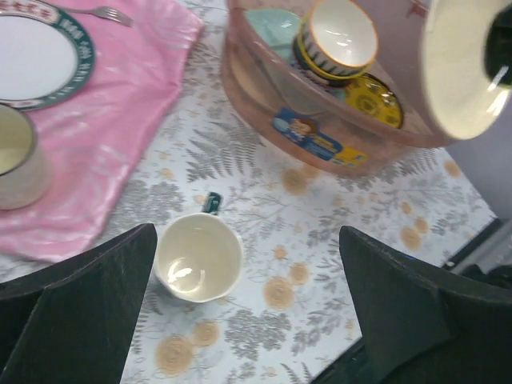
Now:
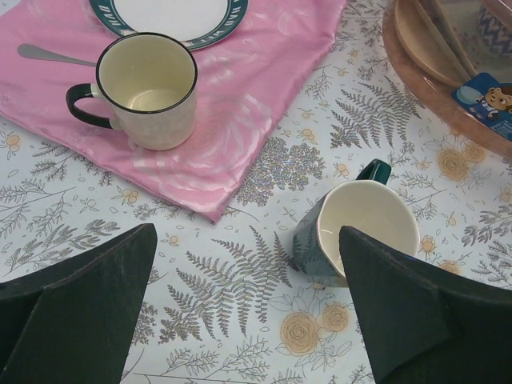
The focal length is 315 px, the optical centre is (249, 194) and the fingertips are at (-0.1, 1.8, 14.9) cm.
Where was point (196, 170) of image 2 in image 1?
[55, 222]
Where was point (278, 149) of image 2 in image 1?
[139, 190]
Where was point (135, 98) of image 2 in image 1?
out of view
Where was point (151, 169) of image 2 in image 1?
[4, 229]
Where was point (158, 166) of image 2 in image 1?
[11, 225]
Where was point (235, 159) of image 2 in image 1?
[94, 207]
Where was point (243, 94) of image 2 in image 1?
[98, 144]
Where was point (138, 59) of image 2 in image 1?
out of view
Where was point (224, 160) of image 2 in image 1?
[83, 209]
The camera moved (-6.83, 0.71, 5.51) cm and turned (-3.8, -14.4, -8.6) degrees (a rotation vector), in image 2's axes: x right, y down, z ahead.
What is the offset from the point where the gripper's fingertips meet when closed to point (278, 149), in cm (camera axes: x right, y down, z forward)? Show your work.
Same point in image 1: (139, 190)
Lens distortion: small
Corrected for the turn = (139, 190) rotated by (3.8, 14.4, 8.6) degrees = (225, 160)
Disparity in x = 225 − 278 = -53 px
Pixels from centre = 225 − 249 = -24 px
Depth = (focal length × move right − pixels from centre × move ahead) ÷ disparity = (315 × (-6.83) − (-24) × 5.51) ÷ (-53) = (-2151.45 − (-132.24)) ÷ (-53) = -2019.21 ÷ (-53) = 38.1 cm
Right of the camera = (x − centre x) × depth ÷ focal length = (278 − 249) × 38.1 ÷ 315 = 3.5 cm
Down from the camera = (y − centre y) × depth ÷ focal length = (149 − 194) × 38.1 ÷ 315 = -5.4 cm
From the fingertips = (right, down, depth) − fingertips = (3.5, -5.4, 38.1) − (-0.1, 1.8, 14.9) = (3.6, -7.2, 23.2) cm
Between the fingers? no
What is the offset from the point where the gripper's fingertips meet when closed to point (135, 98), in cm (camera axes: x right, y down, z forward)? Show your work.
Same point in image 1: out of view, so can't triangulate
Depth ≈ 35.1 cm
Right of the camera = (x − centre x) × depth ÷ focal length = (135 − 249) × 35.1 ÷ 315 = -12.7 cm
Down from the camera = (y − centre y) × depth ÷ focal length = (98 − 194) × 35.1 ÷ 315 = -10.7 cm
From the fingertips = (right, down, depth) − fingertips = (-12.7, -10.7, 35.1) − (-0.1, 1.8, 14.9) = (-12.6, -12.5, 20.2) cm
Between the fingers? no
